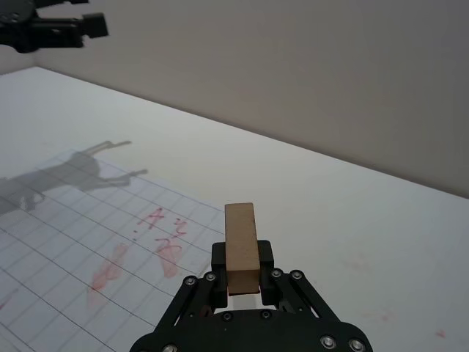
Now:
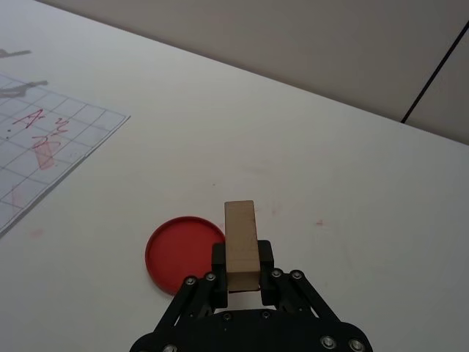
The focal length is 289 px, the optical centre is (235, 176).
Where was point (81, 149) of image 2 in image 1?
[202, 254]
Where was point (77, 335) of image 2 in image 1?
out of view
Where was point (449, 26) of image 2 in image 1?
out of view
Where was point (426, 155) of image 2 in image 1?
out of view
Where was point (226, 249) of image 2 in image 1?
on the gripper
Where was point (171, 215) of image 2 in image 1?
hidden
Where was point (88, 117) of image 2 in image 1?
[203, 218]
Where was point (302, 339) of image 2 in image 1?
on the gripper
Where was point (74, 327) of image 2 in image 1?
out of view
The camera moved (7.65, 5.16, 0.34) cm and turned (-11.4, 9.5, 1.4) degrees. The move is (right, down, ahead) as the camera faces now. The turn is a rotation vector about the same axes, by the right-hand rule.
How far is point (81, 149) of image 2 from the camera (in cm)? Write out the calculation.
Same point in image 1: (202, 254)
Lens distortion: small
Corrected for the turn = (202, 254) rotated by (11.4, -9.5, -1.4) degrees = (155, 197)
Shift in x = 155 − 81 = 74 px
Pixels from centre = 155 − 235 = -80 px
Depth = (focal length × move right − pixels from centre × move ahead) ÷ shift = (289 × 7.65 − (-80) × 0.34) ÷ 74 = (2210.85 − (-27.2)) ÷ 74 = 2238.05 ÷ 74 = 30.2 cm
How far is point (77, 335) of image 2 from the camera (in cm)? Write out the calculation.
Same point in image 1: out of view, so can't triangulate
Depth by eye ≈ 19.3 cm
